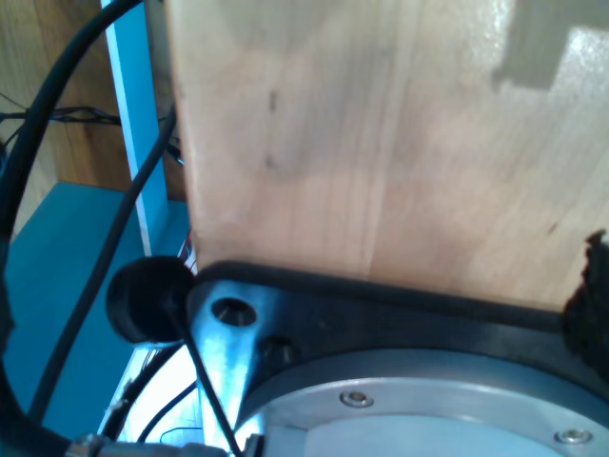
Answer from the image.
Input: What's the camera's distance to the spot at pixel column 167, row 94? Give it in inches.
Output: About 47.7 inches from the camera.
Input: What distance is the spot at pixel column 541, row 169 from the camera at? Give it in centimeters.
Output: It's 11.4 centimeters away.
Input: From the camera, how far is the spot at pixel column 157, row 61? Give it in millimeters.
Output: Approximately 1167 millimeters.
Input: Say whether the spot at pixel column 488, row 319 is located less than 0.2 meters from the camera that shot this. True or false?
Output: True.
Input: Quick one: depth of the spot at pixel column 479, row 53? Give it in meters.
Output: 0.100 meters.
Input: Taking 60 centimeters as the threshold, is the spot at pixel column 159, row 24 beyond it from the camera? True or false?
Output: True.
